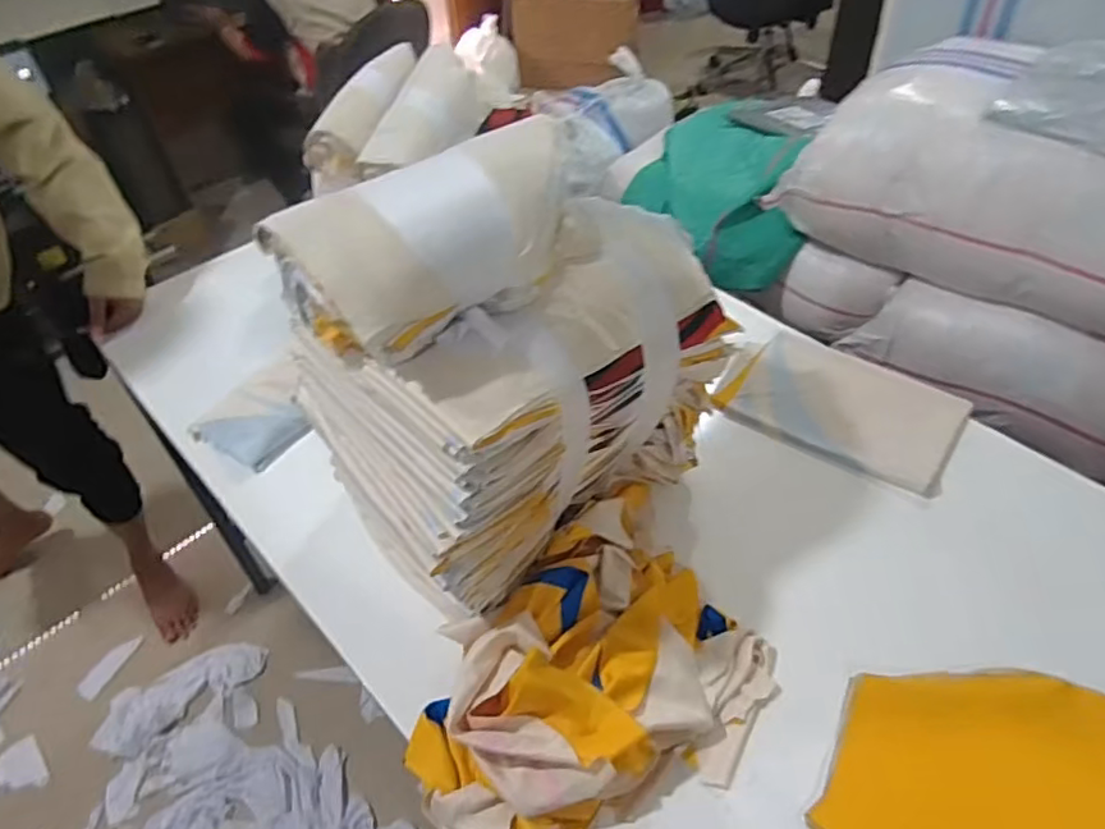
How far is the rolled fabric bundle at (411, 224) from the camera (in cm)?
63.7
